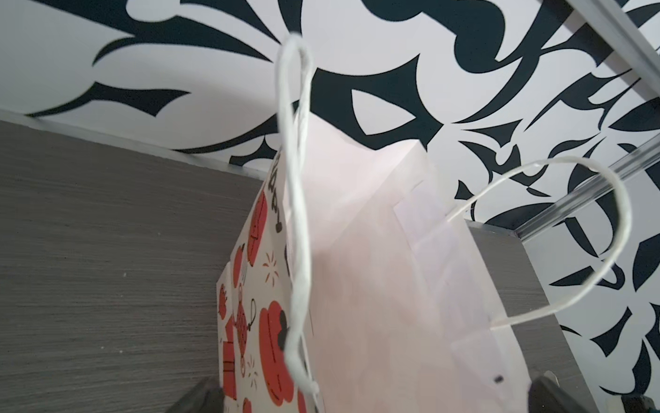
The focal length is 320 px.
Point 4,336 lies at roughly 30 cm from the camera.
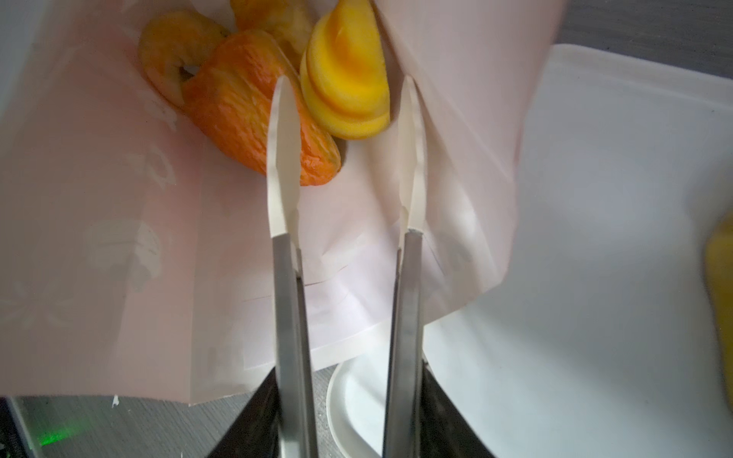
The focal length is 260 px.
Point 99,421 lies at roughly 25 cm from the camera.
